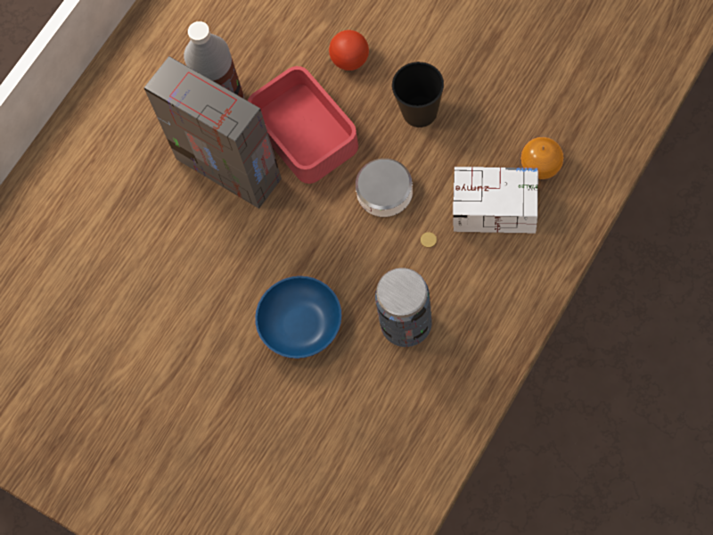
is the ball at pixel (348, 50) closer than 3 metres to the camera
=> yes
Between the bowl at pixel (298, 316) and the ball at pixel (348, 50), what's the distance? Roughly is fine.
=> approximately 0.4 metres
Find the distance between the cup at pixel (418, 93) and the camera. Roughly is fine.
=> approximately 2.1 metres
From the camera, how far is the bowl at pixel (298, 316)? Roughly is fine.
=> approximately 2.0 metres
